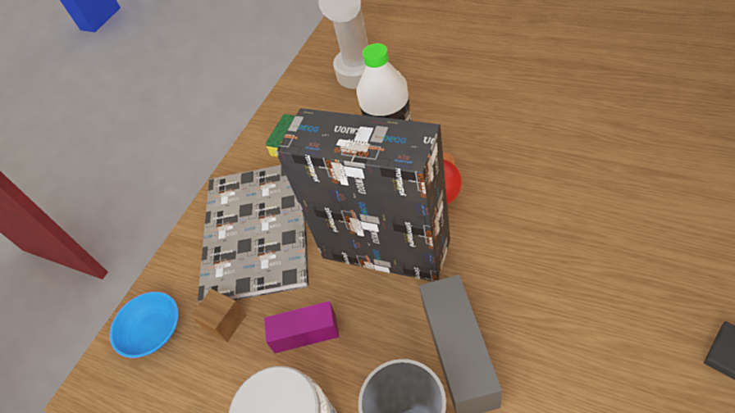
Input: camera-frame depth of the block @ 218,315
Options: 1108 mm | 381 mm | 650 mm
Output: 650 mm
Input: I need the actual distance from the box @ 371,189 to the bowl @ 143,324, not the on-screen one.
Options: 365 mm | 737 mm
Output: 365 mm
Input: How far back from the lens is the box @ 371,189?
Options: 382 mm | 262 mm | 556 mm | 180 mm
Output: 556 mm
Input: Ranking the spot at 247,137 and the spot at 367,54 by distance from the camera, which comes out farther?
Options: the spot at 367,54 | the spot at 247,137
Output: the spot at 247,137
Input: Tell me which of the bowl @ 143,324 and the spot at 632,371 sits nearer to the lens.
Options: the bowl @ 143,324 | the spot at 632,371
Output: the spot at 632,371
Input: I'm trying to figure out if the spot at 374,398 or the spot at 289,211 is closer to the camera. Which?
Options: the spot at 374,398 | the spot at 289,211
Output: the spot at 374,398
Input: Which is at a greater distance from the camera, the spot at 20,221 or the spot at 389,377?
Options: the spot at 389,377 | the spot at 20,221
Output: the spot at 20,221
